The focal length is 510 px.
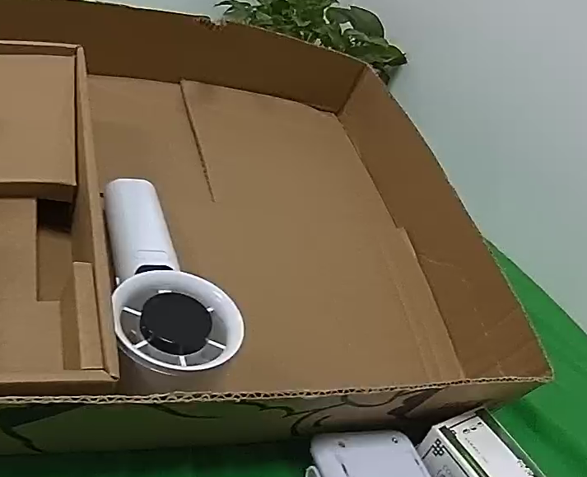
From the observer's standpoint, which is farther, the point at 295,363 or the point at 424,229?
the point at 424,229

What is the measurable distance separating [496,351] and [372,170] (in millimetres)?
206

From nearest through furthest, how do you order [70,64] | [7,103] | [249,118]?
[7,103]
[70,64]
[249,118]

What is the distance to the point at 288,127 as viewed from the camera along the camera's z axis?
47.0 centimetres

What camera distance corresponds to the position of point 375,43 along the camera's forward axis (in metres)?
1.04

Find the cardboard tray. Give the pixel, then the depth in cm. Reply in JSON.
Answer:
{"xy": [449, 277], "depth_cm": 38.6}

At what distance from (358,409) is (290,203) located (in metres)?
0.20

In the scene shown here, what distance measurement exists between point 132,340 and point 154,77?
31.7 cm

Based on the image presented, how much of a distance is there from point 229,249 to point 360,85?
0.27 meters

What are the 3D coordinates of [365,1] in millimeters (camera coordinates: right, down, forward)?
(211, -607, 1182)

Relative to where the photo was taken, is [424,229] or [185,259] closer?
[185,259]

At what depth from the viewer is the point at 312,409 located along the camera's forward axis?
215 mm

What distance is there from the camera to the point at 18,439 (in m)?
0.16

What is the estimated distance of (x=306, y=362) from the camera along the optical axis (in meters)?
0.29

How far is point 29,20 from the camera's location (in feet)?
1.18

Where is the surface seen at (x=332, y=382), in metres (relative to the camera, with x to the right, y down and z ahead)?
(0.024, 0.082, 0.287)

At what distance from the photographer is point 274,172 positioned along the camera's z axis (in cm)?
40.8

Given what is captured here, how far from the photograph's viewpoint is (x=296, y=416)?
21.6 cm
